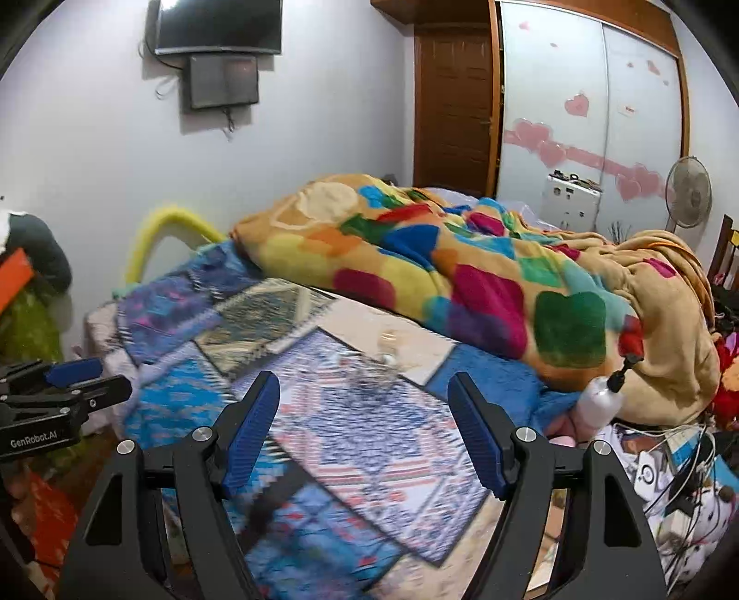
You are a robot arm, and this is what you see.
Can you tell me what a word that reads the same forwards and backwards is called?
A palindrome
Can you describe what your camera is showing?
I can see a bedroom with a bed covered in a patterned patchwork spread and a heap of blankets, with a wardrobe, a door and a fan behind it and my gripper's fingers in the foreground.
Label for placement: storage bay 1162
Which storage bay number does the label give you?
The label gives storage bay 1162.
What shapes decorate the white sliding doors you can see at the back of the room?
They are decorated with pink hearts.
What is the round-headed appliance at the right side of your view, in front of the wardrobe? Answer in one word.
Fan
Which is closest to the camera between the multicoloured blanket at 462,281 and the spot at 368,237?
The multicoloured blanket at 462,281 is nearer the lens.
